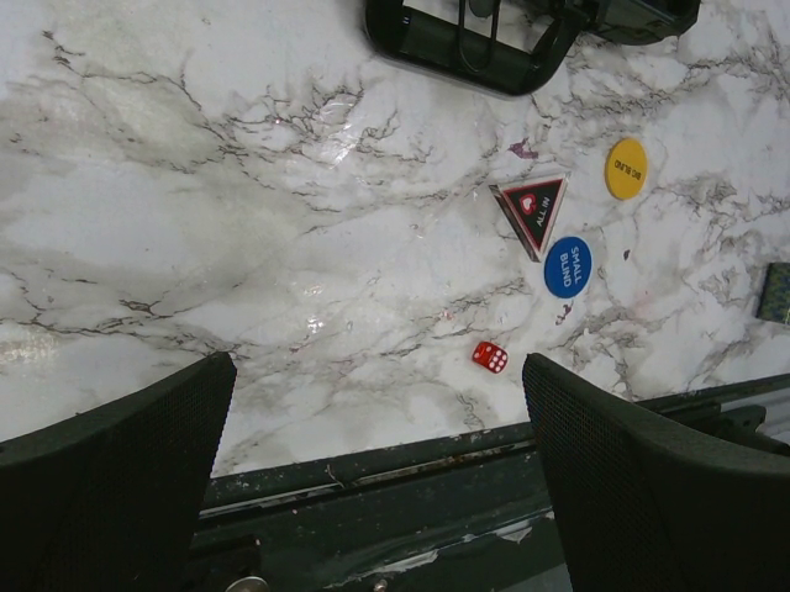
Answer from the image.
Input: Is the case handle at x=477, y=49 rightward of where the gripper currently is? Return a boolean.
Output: true
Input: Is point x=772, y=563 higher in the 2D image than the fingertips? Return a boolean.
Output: false
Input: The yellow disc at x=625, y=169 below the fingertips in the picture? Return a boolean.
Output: false
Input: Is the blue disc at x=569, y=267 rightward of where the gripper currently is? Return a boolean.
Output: true
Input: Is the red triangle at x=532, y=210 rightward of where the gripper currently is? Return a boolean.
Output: true
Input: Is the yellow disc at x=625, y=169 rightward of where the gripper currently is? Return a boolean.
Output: true
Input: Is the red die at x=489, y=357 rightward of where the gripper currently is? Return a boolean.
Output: true
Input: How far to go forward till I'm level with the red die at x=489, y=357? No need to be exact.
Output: 11 cm
